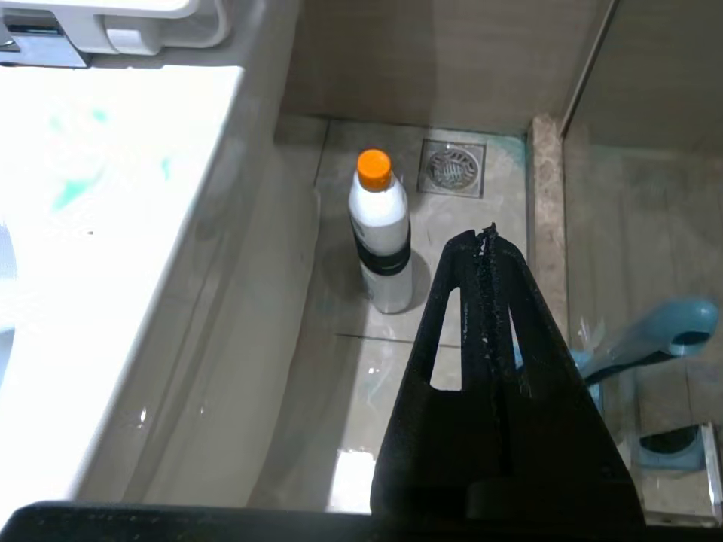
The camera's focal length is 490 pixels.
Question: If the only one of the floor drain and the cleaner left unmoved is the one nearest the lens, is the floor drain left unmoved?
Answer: no

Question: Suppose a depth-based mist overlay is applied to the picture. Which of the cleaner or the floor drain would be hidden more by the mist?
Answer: the floor drain

